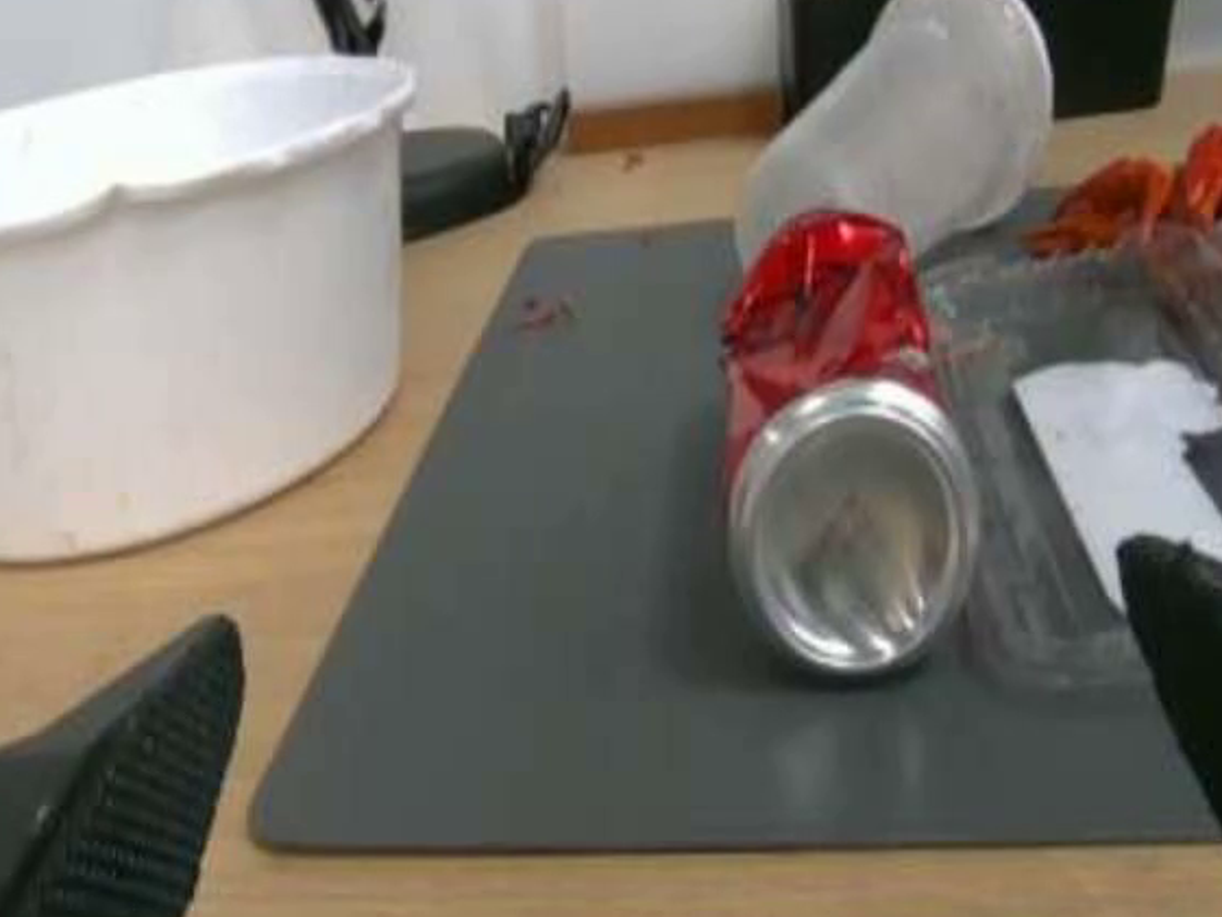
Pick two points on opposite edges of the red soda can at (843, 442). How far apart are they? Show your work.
True span ≈ 5.1 cm
Endpoints: (727, 446), (960, 439)
Span in the image = √((960 - 727)² + (446 - 439)²) = 233 px
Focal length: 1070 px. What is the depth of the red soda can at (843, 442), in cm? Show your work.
Depth = focal length × true span / span in the image = 1070 × 5.1 / 233 = 23.4 cm
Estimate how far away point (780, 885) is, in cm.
20.6
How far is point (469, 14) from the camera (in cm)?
79.1
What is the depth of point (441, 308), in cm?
52.3
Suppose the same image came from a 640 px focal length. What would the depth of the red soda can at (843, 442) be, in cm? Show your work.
Depth = focal length × true span / span in the image = 640 × 5.1 / 233 = 14.0 cm
